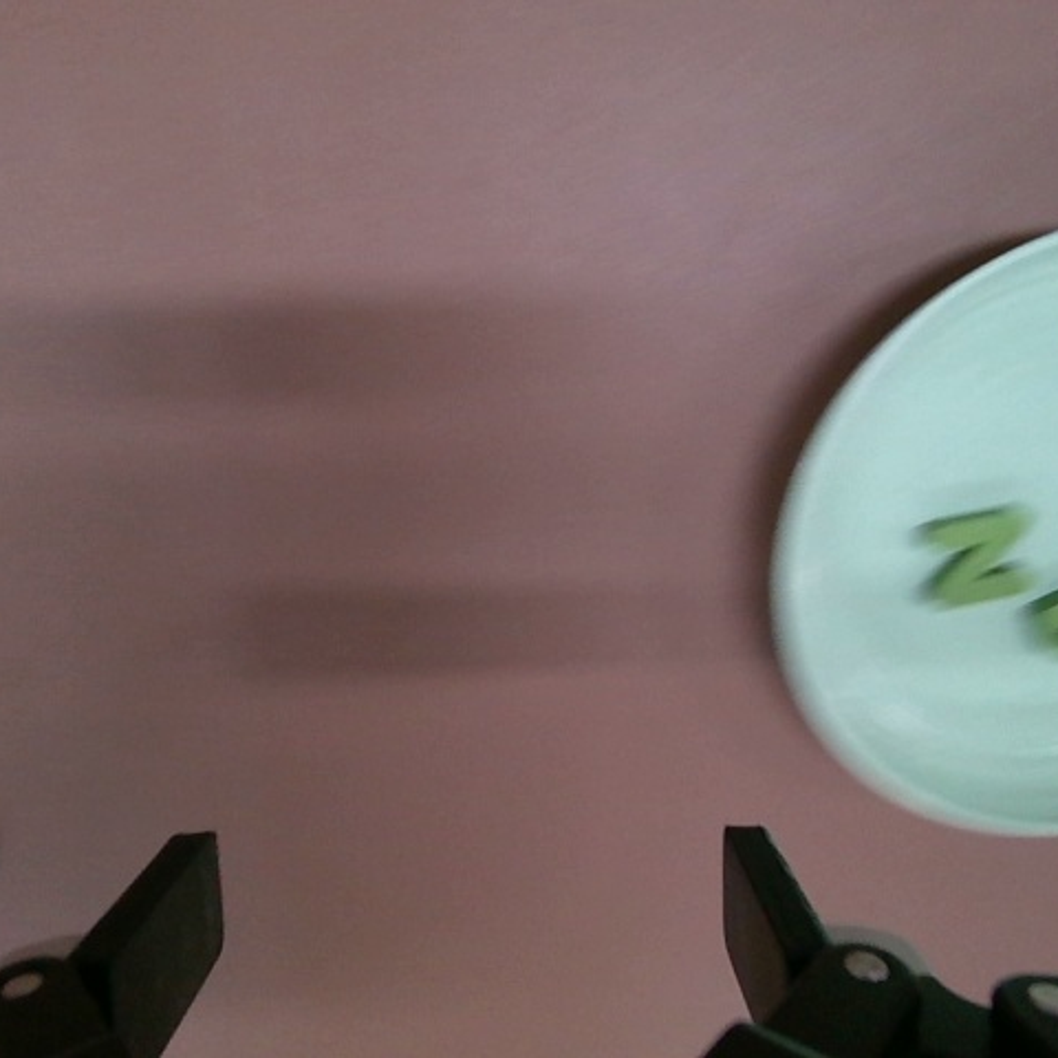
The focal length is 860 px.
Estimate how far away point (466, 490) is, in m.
0.273
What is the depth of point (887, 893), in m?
0.321
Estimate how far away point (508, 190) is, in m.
0.247
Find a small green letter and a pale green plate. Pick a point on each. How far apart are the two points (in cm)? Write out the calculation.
Small green letter: pixel (979, 538), depth ≈ 27.1 cm
Pale green plate: pixel (1054, 391), depth ≈ 26.2 cm
Gap across the image ≈ 5.0 cm
Depth gap = 27.1 − 26.2 = 0.9 cm
Straight-line distance = √(gap across the image² + depth gap²) = √(5.0² + 0.9²) = 5.1 cm
